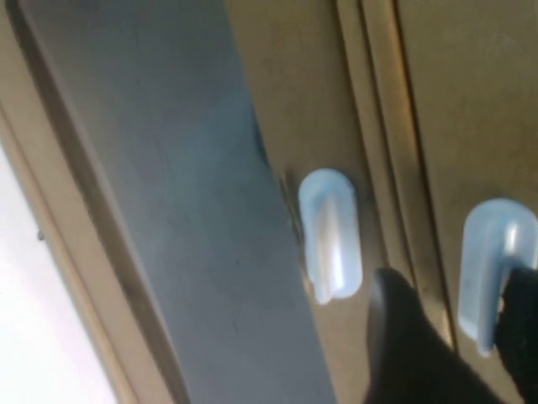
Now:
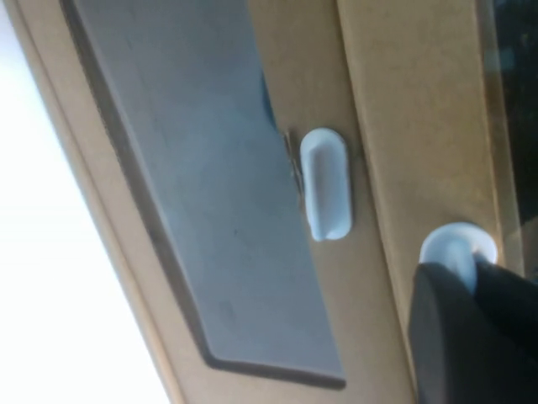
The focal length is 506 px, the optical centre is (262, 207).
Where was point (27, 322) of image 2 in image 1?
out of view
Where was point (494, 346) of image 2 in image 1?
on the gripper
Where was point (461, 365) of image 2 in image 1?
on the gripper
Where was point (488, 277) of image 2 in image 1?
on the gripper
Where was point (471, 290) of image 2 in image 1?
on the gripper
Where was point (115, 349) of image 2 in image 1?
out of view
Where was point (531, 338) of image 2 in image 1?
on the gripper
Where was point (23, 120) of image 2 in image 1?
out of view
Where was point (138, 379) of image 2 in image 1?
out of view
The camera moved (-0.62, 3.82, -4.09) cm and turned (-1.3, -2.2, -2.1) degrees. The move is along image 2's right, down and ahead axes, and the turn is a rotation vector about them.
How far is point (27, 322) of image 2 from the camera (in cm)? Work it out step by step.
Same point in image 1: out of view, so can't triangulate
Depth ≈ 21.2 cm
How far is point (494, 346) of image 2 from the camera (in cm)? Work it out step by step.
Same point in image 1: it moves with the camera, so can't triangulate
Depth ≈ 7.8 cm
